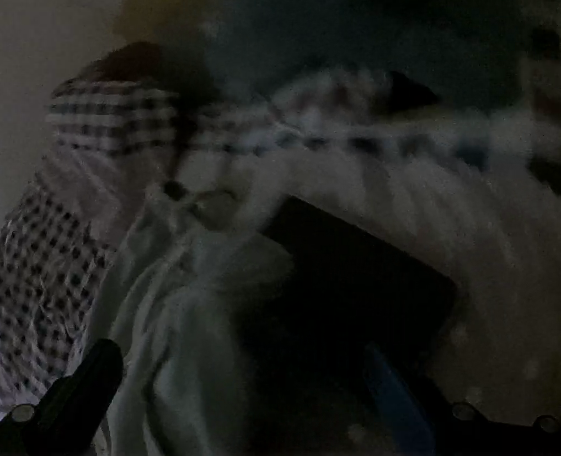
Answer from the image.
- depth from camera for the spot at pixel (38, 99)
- 1015 millimetres.
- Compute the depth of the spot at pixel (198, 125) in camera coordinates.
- 681 millimetres.
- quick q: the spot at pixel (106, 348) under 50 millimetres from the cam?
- No.
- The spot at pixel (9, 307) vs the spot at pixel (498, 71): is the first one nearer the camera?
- No.
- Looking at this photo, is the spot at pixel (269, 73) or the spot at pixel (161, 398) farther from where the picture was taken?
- The spot at pixel (269, 73).
